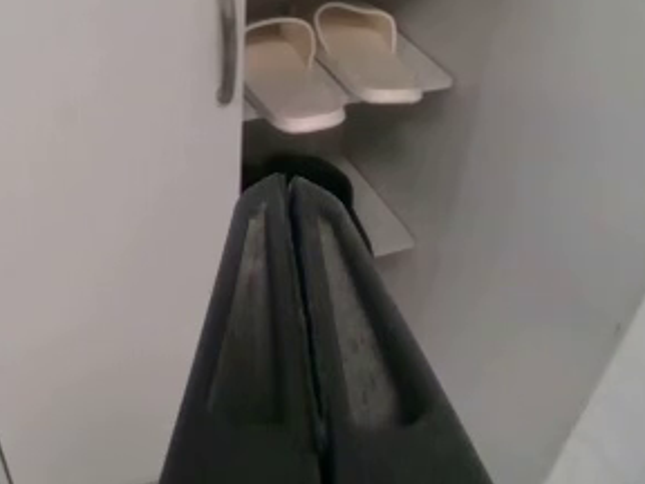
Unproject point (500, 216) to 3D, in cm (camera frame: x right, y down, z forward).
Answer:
(18.3, -2.7, 79.2)

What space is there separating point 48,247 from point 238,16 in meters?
0.282

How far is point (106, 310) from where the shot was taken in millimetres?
763

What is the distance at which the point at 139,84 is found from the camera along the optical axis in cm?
58.7

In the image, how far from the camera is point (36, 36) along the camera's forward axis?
1.711 feet

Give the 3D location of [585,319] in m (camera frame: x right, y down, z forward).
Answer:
(0.247, 0.073, 0.729)

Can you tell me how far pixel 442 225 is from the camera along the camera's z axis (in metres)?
0.878

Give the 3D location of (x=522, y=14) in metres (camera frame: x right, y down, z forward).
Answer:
(0.183, -0.211, 0.699)

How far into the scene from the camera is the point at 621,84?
631 mm

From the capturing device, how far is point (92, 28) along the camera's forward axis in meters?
0.536

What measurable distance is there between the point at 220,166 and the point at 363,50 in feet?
0.700

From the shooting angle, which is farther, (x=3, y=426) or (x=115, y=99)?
(x=3, y=426)

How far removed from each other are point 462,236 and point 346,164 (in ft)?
0.729

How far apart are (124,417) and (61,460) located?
0.094 metres

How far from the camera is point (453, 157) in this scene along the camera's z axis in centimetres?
82.9

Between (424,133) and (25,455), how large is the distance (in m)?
0.605

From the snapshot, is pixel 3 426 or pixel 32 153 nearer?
pixel 32 153

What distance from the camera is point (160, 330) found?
81.5 centimetres

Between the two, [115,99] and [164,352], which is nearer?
[115,99]

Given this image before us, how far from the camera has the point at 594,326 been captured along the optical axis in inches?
28.33

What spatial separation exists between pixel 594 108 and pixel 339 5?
294 mm
